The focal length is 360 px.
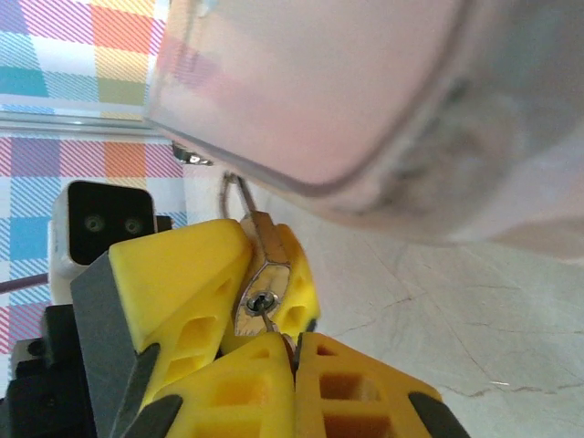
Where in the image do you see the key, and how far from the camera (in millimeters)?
(266,319), 112 millimeters

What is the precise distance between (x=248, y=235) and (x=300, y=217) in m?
0.203

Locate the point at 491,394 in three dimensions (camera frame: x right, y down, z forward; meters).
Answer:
(0.089, 0.076, 0.154)

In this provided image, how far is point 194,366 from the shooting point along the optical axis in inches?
4.06

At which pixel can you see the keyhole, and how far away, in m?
[262,302], 0.108 m

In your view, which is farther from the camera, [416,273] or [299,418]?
[416,273]

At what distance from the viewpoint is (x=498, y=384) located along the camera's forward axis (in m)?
0.151

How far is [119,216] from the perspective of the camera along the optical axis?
0.568 ft

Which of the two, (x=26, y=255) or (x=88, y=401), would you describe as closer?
(x=88, y=401)

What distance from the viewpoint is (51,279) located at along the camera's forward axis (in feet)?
0.530

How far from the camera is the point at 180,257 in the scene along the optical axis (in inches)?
3.90

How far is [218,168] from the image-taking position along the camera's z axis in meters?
0.536

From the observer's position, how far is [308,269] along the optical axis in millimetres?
116

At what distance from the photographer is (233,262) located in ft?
0.323

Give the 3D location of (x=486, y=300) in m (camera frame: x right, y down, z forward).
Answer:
(0.087, 0.035, 0.155)

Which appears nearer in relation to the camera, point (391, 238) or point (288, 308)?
point (288, 308)

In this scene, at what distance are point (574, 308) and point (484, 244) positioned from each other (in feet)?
0.129

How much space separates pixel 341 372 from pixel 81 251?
0.134 metres
